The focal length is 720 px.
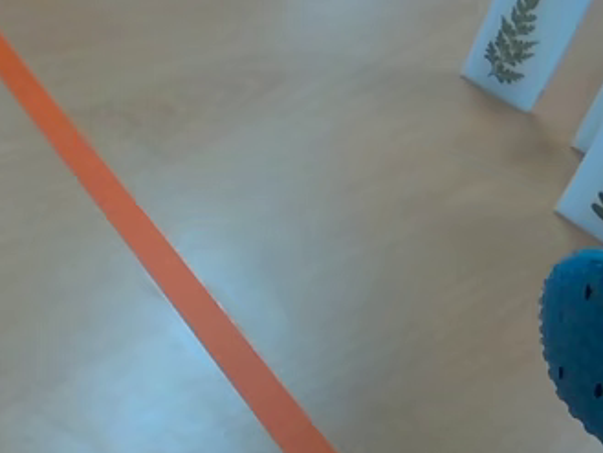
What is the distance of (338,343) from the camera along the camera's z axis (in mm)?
355

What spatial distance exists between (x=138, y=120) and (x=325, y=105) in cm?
12.4

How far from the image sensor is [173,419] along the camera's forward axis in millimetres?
309

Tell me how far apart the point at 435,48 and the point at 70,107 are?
10.75 inches

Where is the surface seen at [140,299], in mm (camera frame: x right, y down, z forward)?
(-80, 36, 349)

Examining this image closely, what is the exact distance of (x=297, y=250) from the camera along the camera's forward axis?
39.1cm

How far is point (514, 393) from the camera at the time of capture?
1.166ft

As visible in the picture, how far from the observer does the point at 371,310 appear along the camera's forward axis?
14.68 inches

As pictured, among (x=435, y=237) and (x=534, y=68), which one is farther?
(x=534, y=68)

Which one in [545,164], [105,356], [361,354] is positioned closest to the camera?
[105,356]

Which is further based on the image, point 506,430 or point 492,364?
point 492,364

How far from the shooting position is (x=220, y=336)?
344 mm

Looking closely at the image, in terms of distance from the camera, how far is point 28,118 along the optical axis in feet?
1.390

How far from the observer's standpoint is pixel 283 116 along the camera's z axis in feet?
1.536

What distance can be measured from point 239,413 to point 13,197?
0.174m

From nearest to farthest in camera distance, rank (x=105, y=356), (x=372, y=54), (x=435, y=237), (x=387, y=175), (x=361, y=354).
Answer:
(x=105, y=356)
(x=361, y=354)
(x=435, y=237)
(x=387, y=175)
(x=372, y=54)

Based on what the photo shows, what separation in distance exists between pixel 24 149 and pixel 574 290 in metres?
0.362

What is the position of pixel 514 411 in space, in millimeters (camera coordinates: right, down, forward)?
(97, 86, 348)

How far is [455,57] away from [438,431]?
1.019ft

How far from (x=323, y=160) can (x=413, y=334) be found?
12.9 cm

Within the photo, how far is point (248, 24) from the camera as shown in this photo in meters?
0.534

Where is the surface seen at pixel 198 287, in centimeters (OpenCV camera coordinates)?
(-5.2, 3.1, 36.1)

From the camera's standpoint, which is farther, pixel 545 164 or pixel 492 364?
pixel 545 164
